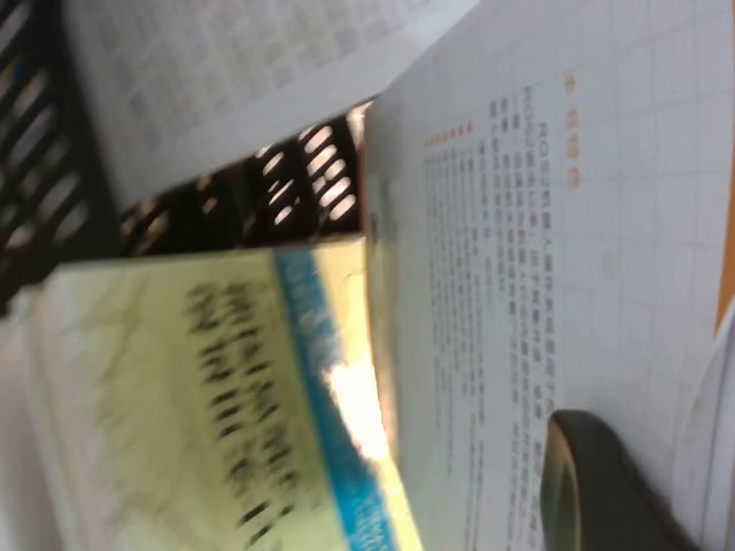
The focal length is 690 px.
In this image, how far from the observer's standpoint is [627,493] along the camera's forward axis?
0.083 m

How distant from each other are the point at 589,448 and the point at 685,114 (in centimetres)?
4.9

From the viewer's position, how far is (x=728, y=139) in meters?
0.091

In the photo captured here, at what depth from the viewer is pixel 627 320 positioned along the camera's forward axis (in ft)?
0.381

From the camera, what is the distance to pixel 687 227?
0.328 ft

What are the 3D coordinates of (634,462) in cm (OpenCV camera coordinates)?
(3.9, 2.6, 10.2)

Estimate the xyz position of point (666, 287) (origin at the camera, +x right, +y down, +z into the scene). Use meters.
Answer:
(0.046, 0.000, 0.105)

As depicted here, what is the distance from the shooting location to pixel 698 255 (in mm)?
98

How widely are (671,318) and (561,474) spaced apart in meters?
0.029

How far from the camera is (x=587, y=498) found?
82mm

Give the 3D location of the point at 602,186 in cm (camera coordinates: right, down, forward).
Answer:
(4.2, -1.7, 12.1)

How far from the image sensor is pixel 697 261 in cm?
9.9

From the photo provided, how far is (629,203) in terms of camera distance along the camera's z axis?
0.113 metres

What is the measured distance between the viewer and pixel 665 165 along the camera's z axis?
104 mm

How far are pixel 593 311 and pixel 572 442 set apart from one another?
0.123ft
